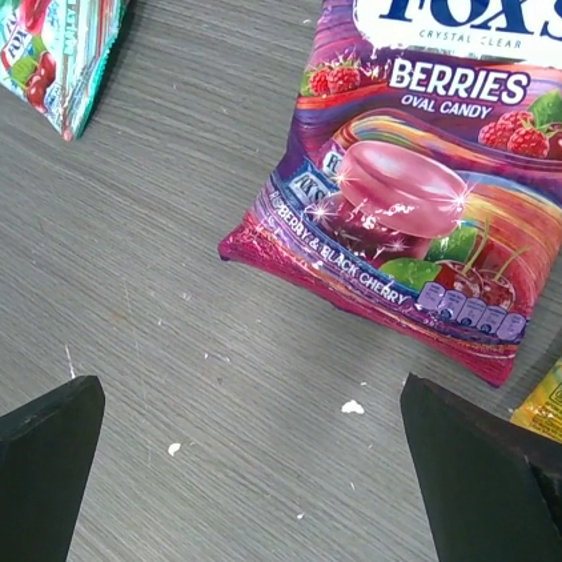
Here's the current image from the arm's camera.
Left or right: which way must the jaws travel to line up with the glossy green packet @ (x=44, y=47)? Left.
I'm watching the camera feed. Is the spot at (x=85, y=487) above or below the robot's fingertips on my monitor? Below.
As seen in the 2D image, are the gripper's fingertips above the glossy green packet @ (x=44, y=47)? No.
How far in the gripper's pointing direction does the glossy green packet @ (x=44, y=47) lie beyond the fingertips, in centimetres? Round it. 23 centimetres.
